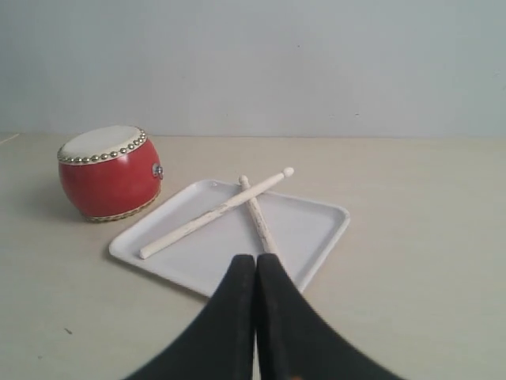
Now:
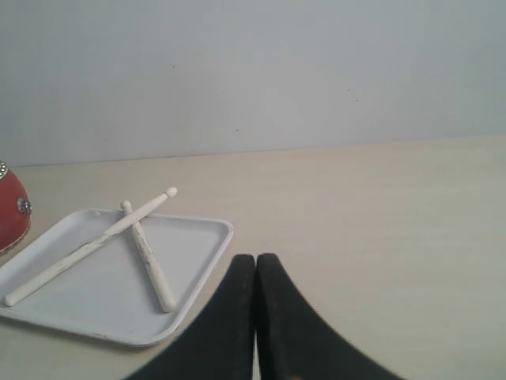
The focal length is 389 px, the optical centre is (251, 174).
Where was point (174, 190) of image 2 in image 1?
[291, 170]
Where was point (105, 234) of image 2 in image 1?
[226, 205]
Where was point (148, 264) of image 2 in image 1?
[264, 238]
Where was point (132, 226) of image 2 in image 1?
[249, 200]
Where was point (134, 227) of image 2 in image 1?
[251, 202]
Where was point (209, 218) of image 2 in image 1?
[324, 202]
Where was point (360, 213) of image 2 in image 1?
[501, 217]
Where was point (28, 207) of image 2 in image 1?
[160, 172]
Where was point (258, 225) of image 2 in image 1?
[377, 215]
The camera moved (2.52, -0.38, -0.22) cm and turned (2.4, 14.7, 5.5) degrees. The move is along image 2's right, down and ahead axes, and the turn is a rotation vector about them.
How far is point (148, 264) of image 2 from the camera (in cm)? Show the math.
Same point in image 1: (264, 238)
Lens distortion: small
Without the rotation = (264, 238) rotated by (-2.4, -14.7, -5.5) degrees = (170, 260)
Shift in x = 170 − 148 = 22 px
Pixels from centre = 170 − 251 = -81 px
Depth = (focal length × move right − pixels from centre × move ahead) / shift = (389 × 2.52 − (-81) × (-0.22)) / 22 = (980.28 − 17.82) / 22 = 962.46 / 22 = 43.7 cm
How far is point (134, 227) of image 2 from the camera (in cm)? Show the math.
Same point in image 1: (251, 202)
Lens distortion: small
Without the rotation = (251, 202) rotated by (-2.4, -14.7, -5.5) degrees = (153, 224)
Shift in x = 153 − 134 = 19 px
Pixels from centre = 153 − 251 = -98 px
Depth = (focal length × move right − pixels from centre × move ahead) / shift = (389 × 2.52 − (-98) × (-0.22)) / 19 = (980.28 − 21.56) / 19 = 958.72 / 19 = 50.5 cm
